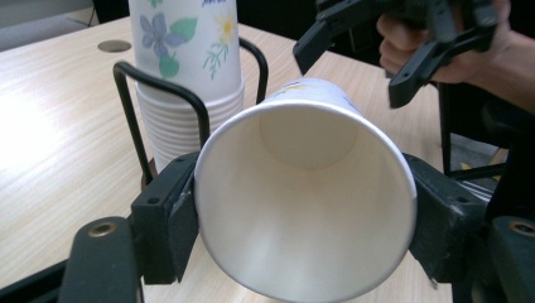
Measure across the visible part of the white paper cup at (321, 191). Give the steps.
Actual span ≈ 6.1 cm
Endpoints: (212, 255), (395, 148)
Span in the image = sqrt((395 - 212)^2 + (255 - 148)^2) = 212 px
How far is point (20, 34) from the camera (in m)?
1.427
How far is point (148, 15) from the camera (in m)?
0.136
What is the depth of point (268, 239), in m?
0.098
